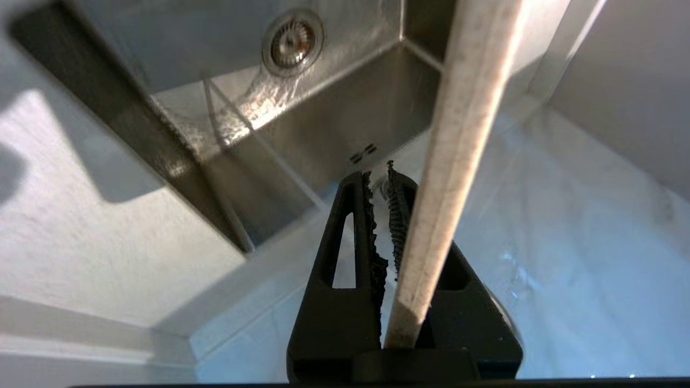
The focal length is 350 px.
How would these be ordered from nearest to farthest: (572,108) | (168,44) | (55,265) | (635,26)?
(55,265), (168,44), (635,26), (572,108)

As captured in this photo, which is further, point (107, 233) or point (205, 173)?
point (205, 173)

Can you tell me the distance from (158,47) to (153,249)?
0.260 meters

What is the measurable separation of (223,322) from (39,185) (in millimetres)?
394

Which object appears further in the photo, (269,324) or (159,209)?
(269,324)

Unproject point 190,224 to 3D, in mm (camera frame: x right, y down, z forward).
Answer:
(-170, 32, 375)

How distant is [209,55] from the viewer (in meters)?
0.488

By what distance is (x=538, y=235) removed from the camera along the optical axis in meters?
0.612

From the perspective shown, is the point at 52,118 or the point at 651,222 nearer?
the point at 52,118

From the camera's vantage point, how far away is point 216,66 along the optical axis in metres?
0.506

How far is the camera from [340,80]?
2.187 feet

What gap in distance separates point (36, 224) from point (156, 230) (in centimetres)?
9.8

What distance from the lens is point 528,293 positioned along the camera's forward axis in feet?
1.857

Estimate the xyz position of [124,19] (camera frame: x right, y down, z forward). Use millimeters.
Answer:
(-256, -203, 396)

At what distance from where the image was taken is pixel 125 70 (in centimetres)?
43.1

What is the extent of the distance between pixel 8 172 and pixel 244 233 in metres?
0.331

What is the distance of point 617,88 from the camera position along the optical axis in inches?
24.50

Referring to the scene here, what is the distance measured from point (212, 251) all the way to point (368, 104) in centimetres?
37.8

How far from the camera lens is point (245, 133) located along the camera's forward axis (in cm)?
61.9

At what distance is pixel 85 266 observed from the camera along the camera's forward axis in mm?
323

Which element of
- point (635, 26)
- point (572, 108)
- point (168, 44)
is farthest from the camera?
point (572, 108)

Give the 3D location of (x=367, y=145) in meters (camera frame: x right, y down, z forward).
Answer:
(0.037, -0.086, 0.603)

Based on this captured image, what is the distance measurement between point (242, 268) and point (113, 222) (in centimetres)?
23.7
